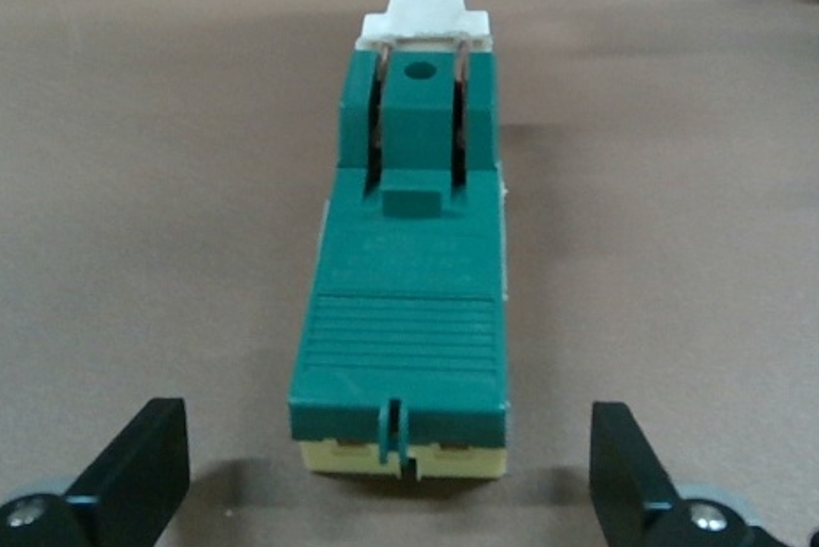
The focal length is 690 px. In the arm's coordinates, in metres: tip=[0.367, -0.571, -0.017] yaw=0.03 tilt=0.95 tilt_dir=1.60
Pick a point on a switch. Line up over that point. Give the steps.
Switch: pixel (411, 282)
Where the gripper would land: (388, 440)
Error right in the image ≈ 0.007 m
Error up in the image ≈ 0.017 m
Image right, in the arm's axes = (cos(yaw), sin(yaw)) = (cos(0.03), sin(0.03)) = (1.000, 0.030)
Image up, in the arm's axes = (-sin(yaw), cos(yaw)) = (-0.030, 1.000)
Move = error right × image right + error up × image up = 0.007 × (1.000, 0.030) + 0.017 × (-0.030, 1.000) = (0.006, 0.017) m
Target = tip + move = (0.367, -0.571) + (0.006, 0.017) = (0.373, -0.554) m
Length of the move = √(0.006² + 0.017²) = 0.018 m
Already lined up (within 0.02 m)? 0.018 < 0.02, so yes
